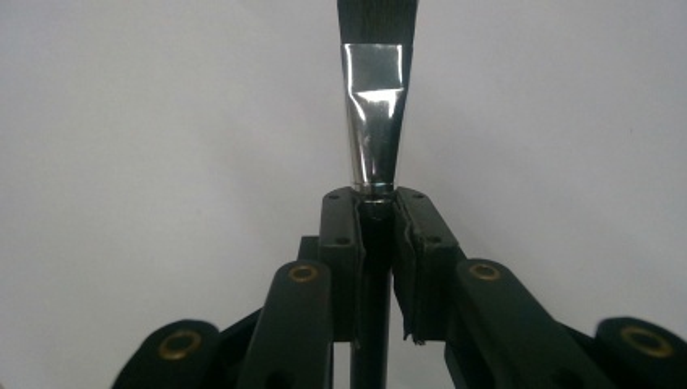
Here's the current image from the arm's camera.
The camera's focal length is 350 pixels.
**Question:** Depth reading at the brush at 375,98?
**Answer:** I'd estimate 75 millimetres.

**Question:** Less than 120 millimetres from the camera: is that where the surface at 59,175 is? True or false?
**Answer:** false

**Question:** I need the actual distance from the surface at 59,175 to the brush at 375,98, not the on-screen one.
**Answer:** Roughly 193 millimetres.

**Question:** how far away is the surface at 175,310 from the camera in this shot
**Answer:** About 169 millimetres.

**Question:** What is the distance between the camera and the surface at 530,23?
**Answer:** 210 millimetres from the camera.

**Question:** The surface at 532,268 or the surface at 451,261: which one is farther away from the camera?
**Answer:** The surface at 532,268 is further away.

